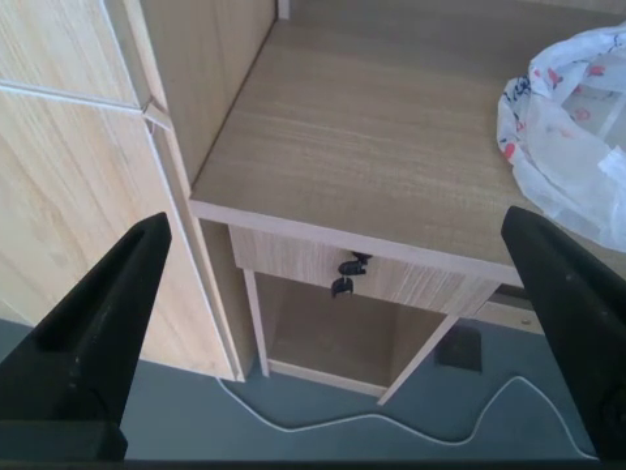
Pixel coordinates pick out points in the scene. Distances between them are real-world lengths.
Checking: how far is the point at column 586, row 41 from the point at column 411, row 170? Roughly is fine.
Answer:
Approximately 253 mm.
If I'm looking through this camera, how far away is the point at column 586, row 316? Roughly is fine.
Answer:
Approximately 91 mm.
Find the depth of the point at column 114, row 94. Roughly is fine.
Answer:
Approximately 294 mm.
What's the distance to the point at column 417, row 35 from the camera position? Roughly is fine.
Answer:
Approximately 561 mm.
